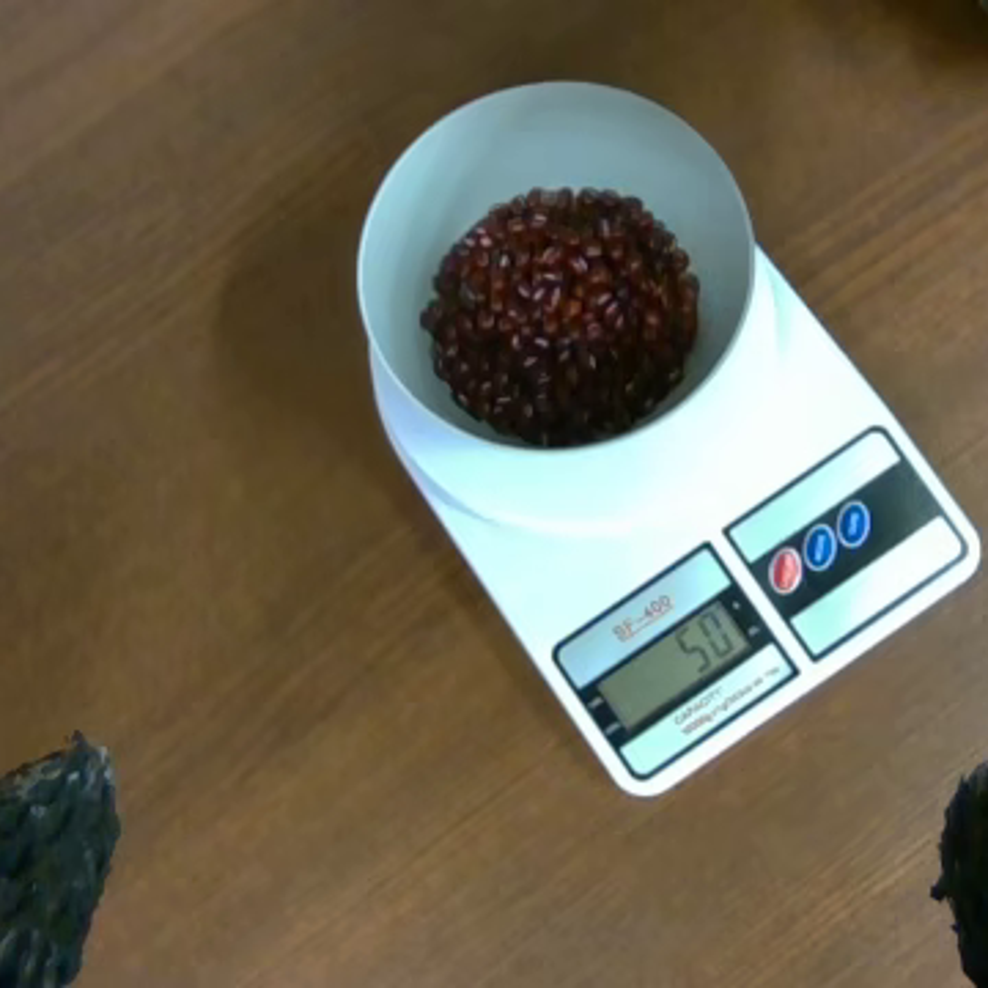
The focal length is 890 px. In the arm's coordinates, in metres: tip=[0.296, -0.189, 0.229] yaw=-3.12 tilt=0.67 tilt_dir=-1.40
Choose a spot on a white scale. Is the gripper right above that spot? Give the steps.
White scale: pixel (687, 618)
Where the gripper would land: (612, 724)
Error right in the image ≈ 0.026 m
Error up in the image ≈ 0.035 m
Image right, in the arm's axes = (cos(yaw), sin(yaw)) = (cos(-3.12), sin(-3.12)) = (-1.000, -0.022)
Image up, in the arm's axes = (-sin(yaw), cos(yaw)) = (0.022, -1.000)
Move = error right × image right + error up × image up = 0.026 × (-1.000, -0.022) + 0.035 × (0.022, -1.000) = (-0.025, -0.036) m
Goal = tip + move = (0.296, -0.189) + (-0.025, -0.036) = (0.271, -0.225) m
Length of the move = √((-0.025)² + (-0.036)²) = 0.044 m
Lined up (within 0.02 m)? 0.044 ≥ 0.02, so no
